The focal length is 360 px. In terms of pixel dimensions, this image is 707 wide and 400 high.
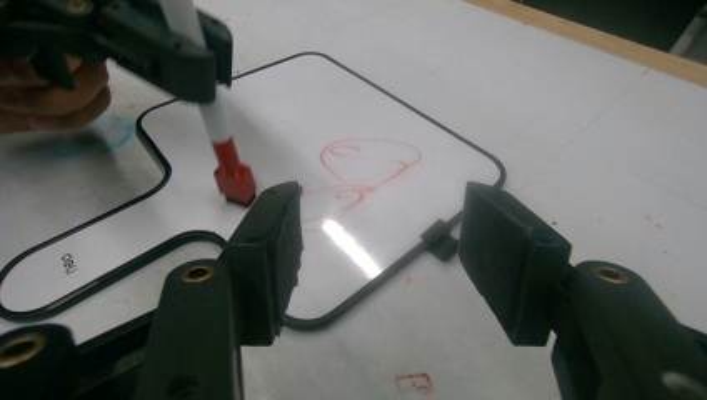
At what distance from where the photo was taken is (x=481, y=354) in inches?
5.90

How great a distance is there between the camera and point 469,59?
0.320m

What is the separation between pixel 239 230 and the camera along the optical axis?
0.254ft

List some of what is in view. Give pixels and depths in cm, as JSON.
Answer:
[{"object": "small black clip", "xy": [439, 235], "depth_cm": 18.4}, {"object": "red looping scribble", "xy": [367, 167], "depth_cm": 21.9}]

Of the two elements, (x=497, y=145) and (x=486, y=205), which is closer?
(x=486, y=205)

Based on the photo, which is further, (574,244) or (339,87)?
(339,87)

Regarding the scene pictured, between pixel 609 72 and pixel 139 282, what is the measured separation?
0.382 meters

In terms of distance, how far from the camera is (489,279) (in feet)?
0.295

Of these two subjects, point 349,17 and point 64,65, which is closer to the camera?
point 64,65

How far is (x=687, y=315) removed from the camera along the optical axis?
0.536 feet

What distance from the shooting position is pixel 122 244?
17.9 cm

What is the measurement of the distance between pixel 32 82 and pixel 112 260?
9.4 centimetres

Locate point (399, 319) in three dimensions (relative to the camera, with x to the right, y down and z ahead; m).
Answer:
(0.020, 0.053, 0.159)

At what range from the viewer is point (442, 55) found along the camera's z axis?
12.69 inches

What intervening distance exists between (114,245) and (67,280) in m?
0.023

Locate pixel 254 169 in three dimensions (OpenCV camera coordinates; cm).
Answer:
(-5.9, -1.8, 21.6)

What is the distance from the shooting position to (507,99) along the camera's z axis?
0.914 feet

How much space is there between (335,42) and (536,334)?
0.317 m
